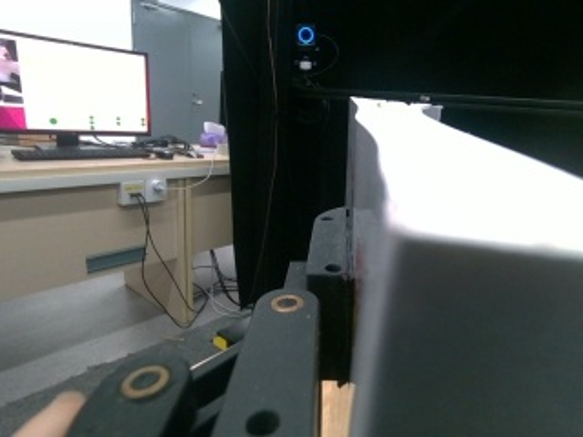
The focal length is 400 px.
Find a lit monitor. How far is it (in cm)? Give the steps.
Position in the image: (48, 82)
Opposite edges: (49, 134), (55, 39)
Apparent span = sqrt((55 - 49)^2 + (134 - 39)^2) = 95 px
Physical span ≈ 35.7 cm
Distance from the camera = focal length * physical span / apparent span = 400 * 35.7 / 95 = 150.3 cm
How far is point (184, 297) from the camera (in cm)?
174.9
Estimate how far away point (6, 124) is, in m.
1.430
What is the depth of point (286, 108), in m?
1.529
